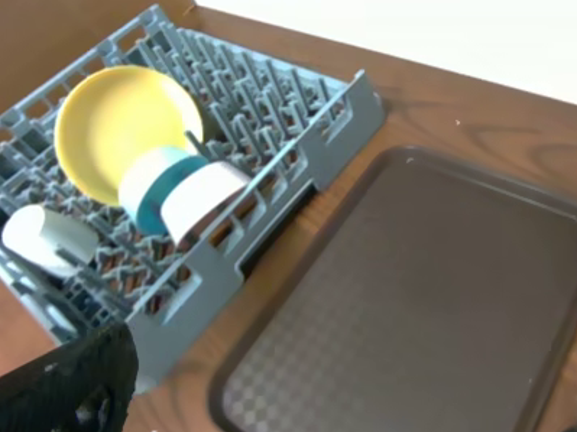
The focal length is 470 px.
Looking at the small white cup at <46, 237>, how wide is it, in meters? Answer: 0.069m
